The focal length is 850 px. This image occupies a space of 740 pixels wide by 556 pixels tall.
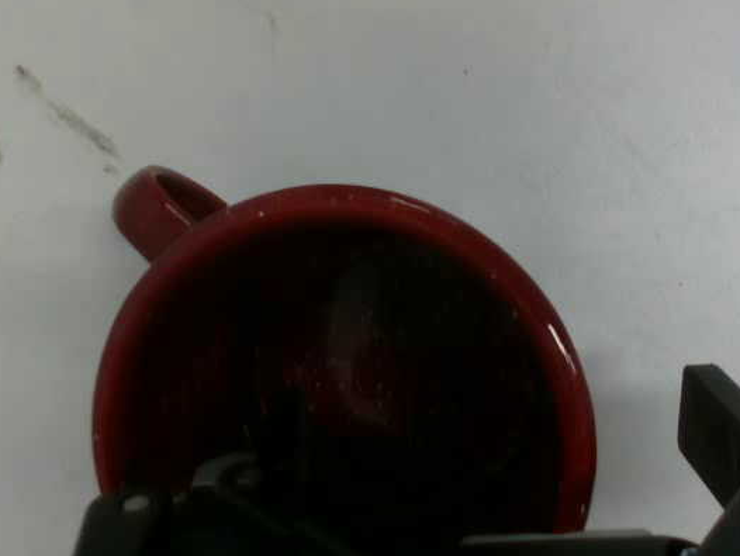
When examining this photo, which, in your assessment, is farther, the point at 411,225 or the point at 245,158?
the point at 245,158

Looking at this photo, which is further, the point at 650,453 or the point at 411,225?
the point at 650,453

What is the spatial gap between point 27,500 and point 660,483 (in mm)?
197

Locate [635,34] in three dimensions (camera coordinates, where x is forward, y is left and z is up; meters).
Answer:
(0.241, -0.073, 0.067)

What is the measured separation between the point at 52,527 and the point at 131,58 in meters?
0.153

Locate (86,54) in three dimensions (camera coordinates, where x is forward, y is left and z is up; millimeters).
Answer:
(268, 89, 70)

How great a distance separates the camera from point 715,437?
0.549 feet

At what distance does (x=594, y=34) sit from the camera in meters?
0.243

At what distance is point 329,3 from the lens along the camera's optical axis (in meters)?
0.256

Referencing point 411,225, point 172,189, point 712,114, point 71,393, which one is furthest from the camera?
point 71,393

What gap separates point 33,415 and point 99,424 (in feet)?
0.395

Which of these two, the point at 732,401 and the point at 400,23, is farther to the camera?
the point at 400,23

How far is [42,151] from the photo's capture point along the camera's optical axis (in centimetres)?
27.1

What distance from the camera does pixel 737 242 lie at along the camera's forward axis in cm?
23.8

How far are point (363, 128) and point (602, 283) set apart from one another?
0.083 metres

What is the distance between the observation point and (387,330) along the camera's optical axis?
0.238 meters

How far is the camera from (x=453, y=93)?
0.815 ft

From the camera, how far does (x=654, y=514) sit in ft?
0.796

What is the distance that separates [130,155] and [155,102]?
1.8 centimetres

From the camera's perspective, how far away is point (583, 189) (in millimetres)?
244

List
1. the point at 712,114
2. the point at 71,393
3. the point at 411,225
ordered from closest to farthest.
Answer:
1. the point at 411,225
2. the point at 712,114
3. the point at 71,393

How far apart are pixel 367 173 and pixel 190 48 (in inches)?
2.67

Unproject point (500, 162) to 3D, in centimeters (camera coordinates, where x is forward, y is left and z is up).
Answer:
(24.6, -3.7, 3.3)
